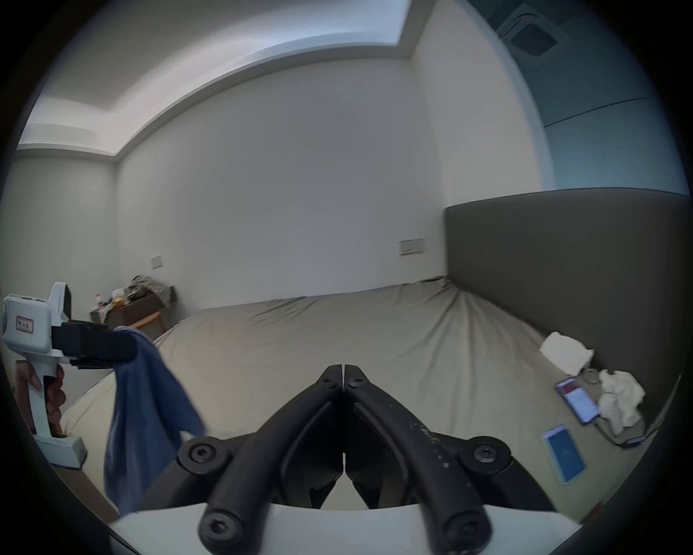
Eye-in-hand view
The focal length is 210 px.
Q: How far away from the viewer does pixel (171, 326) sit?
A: 58.9 in
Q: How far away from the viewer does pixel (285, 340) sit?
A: 33.2 in
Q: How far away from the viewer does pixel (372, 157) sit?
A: 47.7 in
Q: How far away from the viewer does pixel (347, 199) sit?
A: 50.4 in
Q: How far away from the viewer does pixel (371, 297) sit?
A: 48.3 in
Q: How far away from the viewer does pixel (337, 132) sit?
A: 46.1 in
